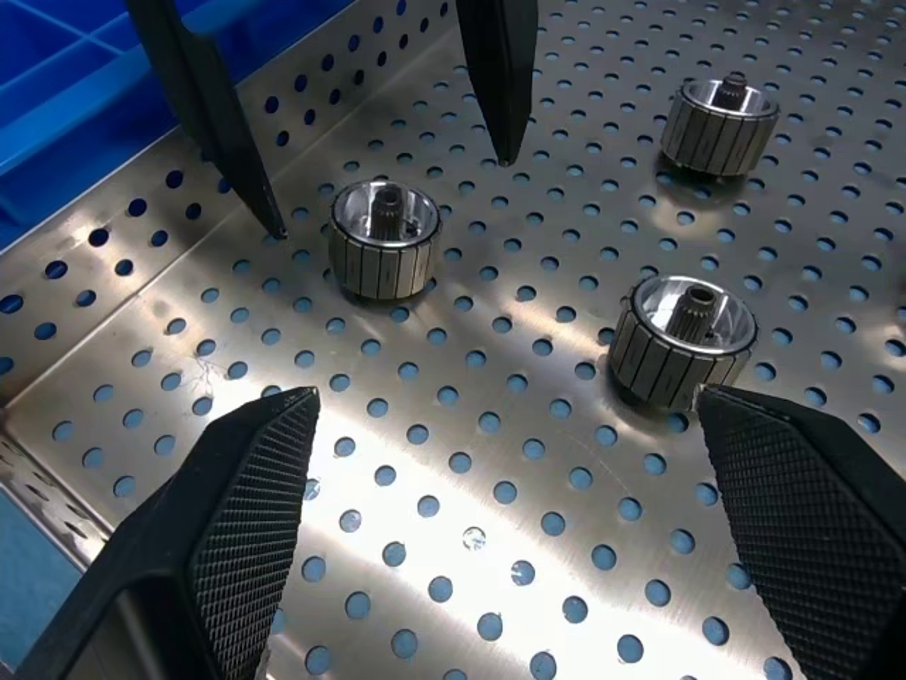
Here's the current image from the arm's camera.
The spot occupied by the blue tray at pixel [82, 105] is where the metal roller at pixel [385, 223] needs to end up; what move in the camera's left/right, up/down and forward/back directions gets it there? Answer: left 9.2 centimetres, then up 3.3 centimetres, then back 1.6 centimetres
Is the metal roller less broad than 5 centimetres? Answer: yep
